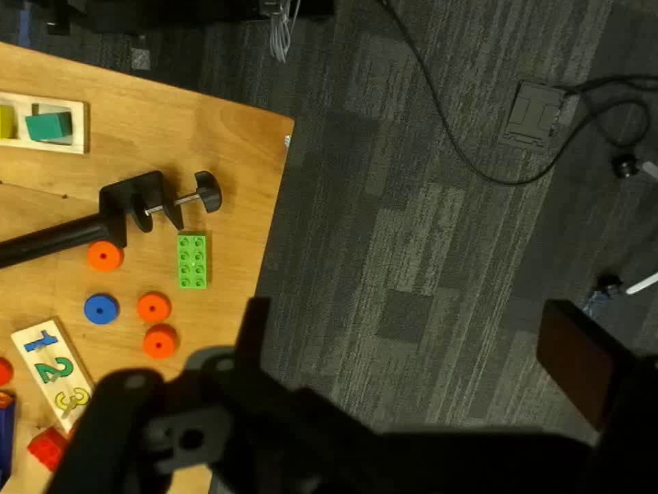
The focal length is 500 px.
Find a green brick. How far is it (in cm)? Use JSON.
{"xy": [192, 261], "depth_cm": 57.1}
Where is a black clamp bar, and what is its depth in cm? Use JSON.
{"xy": [11, 253], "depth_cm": 53.2}
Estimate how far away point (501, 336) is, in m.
1.637
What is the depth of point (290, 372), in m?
1.611
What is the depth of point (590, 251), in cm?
156.7
